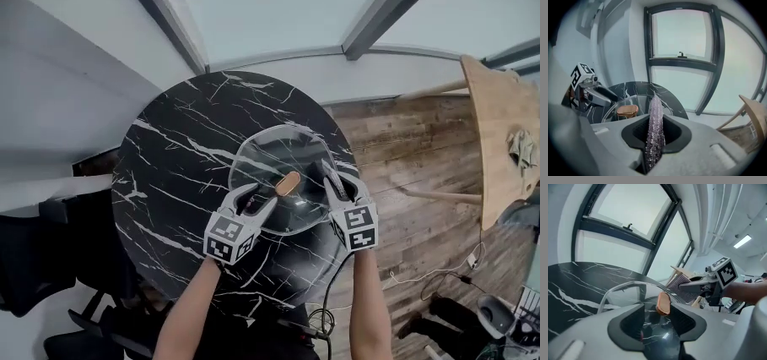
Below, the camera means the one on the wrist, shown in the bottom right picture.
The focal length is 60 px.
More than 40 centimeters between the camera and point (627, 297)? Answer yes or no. no
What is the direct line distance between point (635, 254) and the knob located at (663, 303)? about 80 centimeters
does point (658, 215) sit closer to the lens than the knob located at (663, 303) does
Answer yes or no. no
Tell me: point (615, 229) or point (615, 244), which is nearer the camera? point (615, 229)
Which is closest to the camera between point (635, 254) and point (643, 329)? point (643, 329)
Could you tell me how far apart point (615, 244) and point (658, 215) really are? about 66 centimeters
